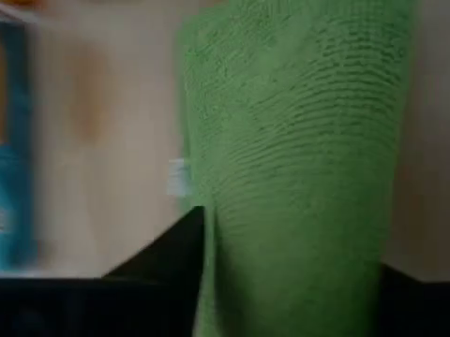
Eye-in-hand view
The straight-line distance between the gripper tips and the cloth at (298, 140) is 4 cm.
